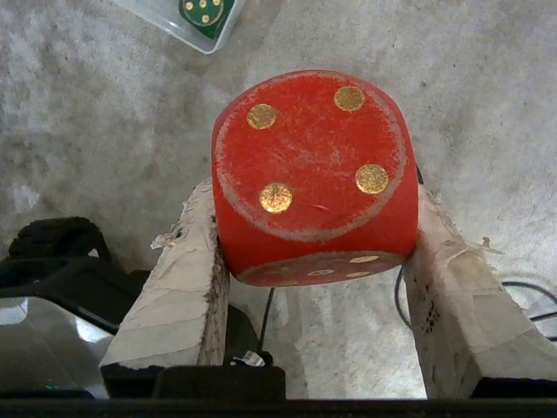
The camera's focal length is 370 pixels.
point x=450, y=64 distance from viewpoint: 45.1 cm.
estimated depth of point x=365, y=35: 44.8 cm.
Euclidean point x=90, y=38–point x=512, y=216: 60.3 cm.
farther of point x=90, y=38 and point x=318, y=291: Point x=318, y=291.
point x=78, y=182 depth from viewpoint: 52.5 cm.
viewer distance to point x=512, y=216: 50.5 cm.
